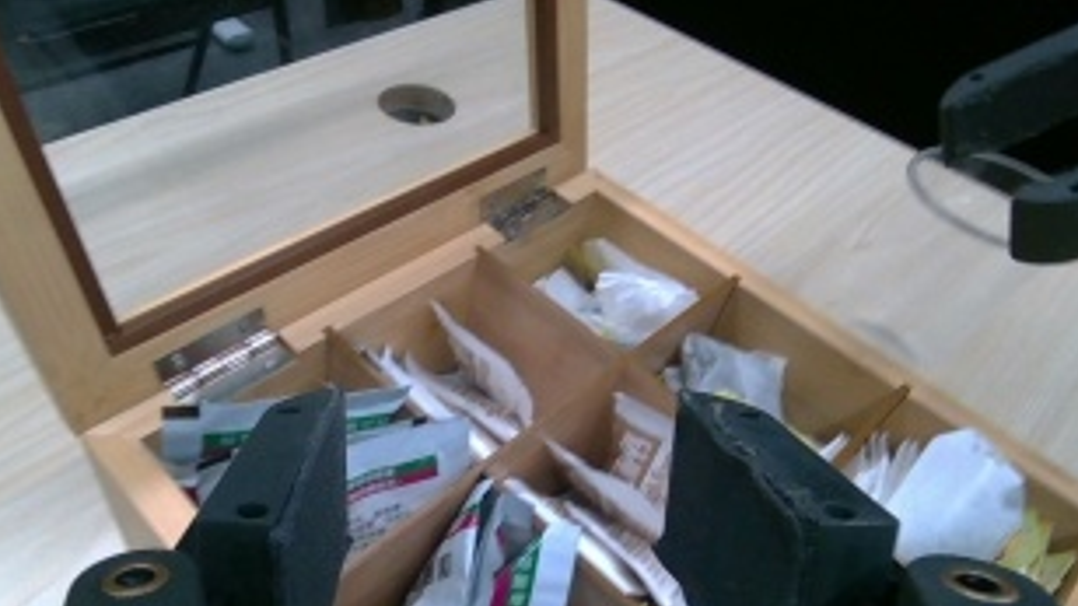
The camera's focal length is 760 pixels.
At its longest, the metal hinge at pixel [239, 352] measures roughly 3.4 cm.
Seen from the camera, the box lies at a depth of 24.0 cm.
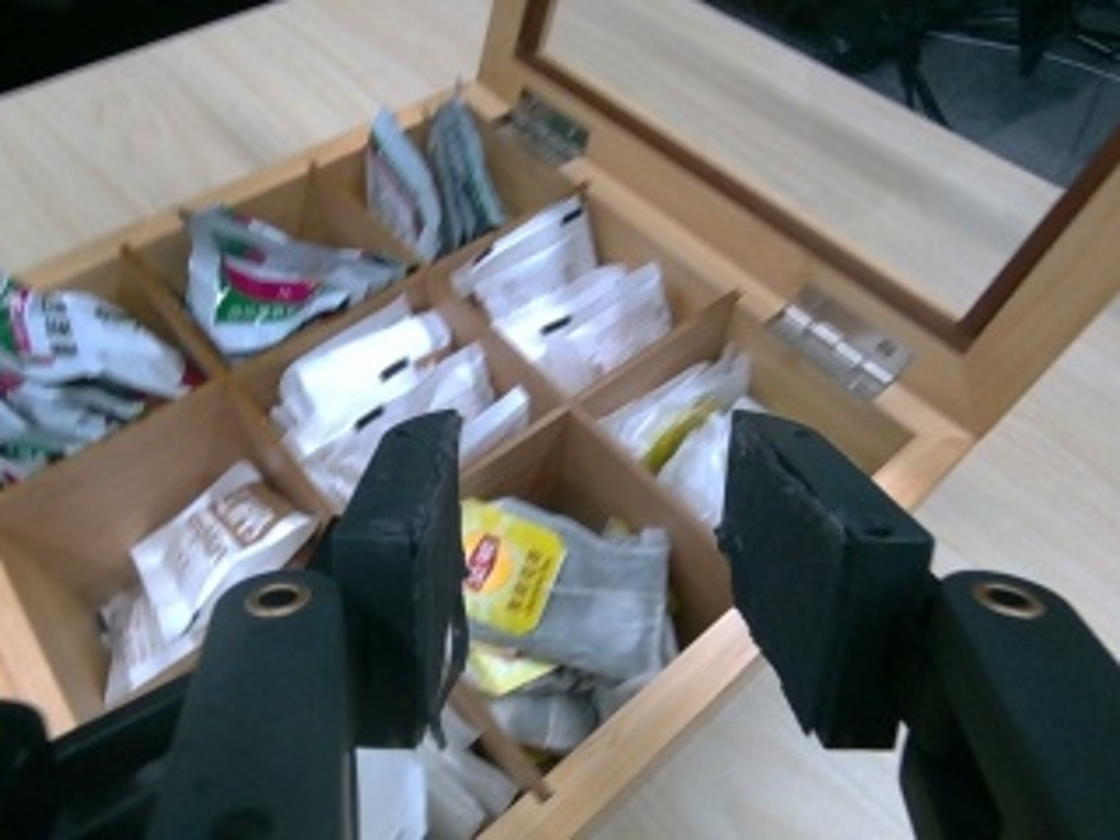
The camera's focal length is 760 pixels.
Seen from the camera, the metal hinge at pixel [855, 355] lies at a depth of 22.4 cm.
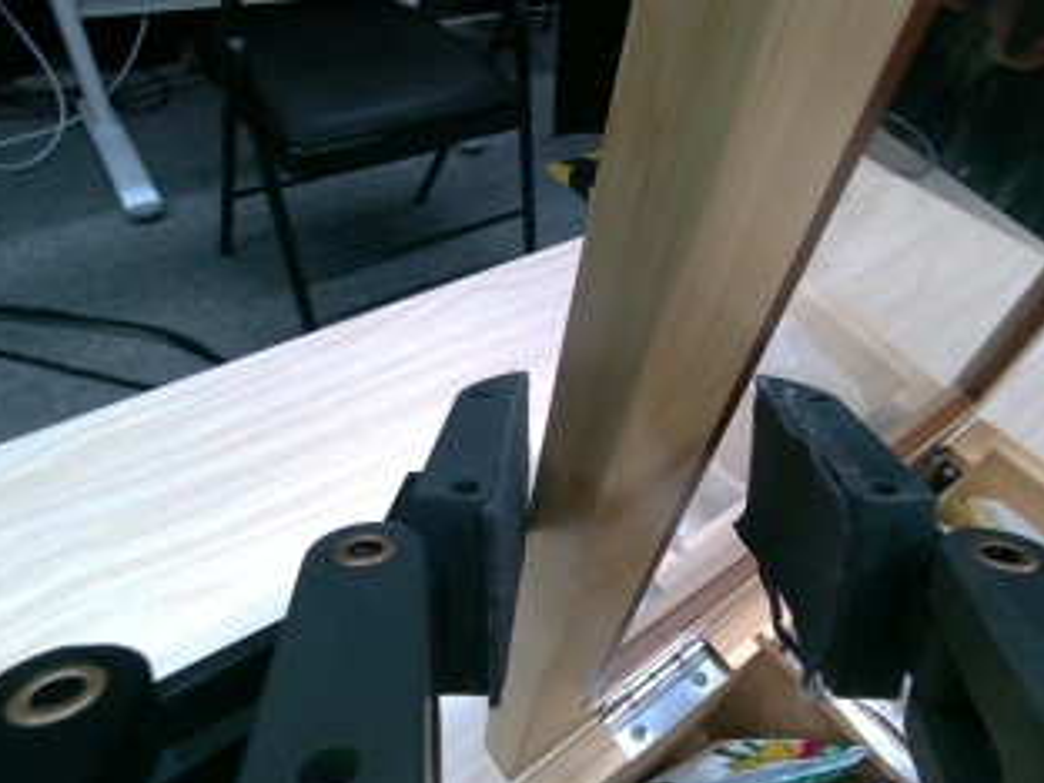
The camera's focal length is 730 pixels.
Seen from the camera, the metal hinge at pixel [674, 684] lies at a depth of 19.7 cm.
